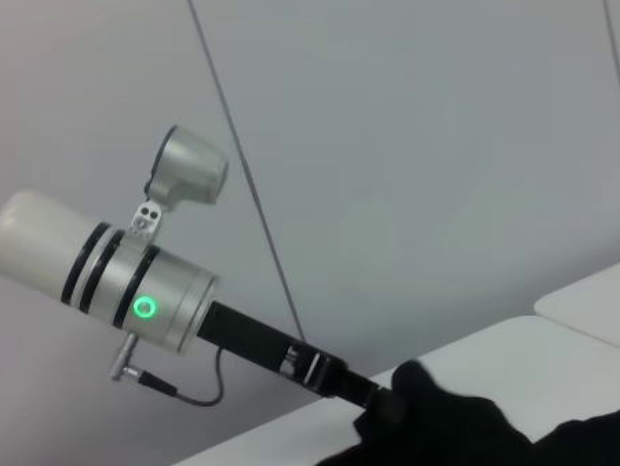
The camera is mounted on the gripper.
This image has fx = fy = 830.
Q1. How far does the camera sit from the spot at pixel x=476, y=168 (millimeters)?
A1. That's 823 mm.

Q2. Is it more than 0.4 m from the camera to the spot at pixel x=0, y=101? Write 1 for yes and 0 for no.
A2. 1

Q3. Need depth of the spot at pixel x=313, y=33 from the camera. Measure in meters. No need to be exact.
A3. About 0.76 m.

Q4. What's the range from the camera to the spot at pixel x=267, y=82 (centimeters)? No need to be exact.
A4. That's 76 cm.

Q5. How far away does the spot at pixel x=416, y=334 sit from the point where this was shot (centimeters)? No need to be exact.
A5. Roughly 85 cm.

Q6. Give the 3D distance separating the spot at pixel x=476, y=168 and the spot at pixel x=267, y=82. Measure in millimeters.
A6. Somewhere around 225 mm.

